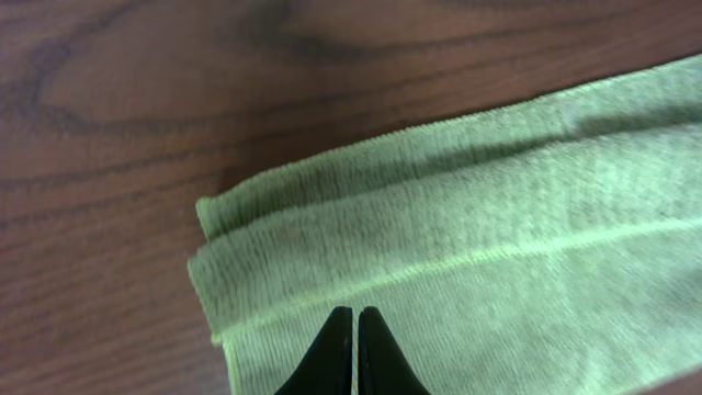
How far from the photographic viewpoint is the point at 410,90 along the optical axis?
0.176 m

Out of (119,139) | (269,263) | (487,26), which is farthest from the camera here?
(487,26)

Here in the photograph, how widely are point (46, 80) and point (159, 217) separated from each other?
0.273 ft

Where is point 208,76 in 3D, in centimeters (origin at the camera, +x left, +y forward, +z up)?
(6.9, 16.9, 5.8)

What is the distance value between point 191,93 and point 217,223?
0.216 ft

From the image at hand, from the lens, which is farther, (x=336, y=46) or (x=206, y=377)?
(x=336, y=46)

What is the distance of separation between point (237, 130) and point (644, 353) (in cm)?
21.1

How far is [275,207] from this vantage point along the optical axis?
156 millimetres

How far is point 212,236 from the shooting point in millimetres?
149

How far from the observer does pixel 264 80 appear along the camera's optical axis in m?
0.171

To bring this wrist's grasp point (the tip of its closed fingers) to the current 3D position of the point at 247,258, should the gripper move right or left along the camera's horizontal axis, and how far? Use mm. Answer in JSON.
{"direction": "left", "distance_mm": 41}

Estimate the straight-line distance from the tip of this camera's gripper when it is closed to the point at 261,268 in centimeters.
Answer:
5.7

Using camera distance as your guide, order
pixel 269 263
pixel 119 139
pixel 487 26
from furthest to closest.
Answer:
pixel 487 26
pixel 119 139
pixel 269 263

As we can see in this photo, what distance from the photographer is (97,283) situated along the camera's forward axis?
155 mm

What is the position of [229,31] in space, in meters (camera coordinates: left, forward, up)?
(0.060, 0.172, 0.081)

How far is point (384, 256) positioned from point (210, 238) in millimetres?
74

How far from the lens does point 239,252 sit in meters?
0.139

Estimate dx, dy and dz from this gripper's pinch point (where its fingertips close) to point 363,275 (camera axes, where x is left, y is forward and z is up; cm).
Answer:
(-0.5, 5.4, 0.1)

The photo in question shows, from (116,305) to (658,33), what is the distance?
302mm

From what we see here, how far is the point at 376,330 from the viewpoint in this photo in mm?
77

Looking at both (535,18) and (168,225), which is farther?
(535,18)

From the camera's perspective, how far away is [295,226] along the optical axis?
145 mm

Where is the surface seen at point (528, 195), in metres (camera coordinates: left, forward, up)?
(-0.075, 0.152, 0.001)

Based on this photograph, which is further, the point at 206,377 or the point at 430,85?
the point at 430,85

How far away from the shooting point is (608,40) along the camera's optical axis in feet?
0.614

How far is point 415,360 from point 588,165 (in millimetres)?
114

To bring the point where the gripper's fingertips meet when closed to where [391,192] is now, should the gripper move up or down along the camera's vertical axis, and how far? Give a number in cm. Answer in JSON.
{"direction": "up", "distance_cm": 3.6}
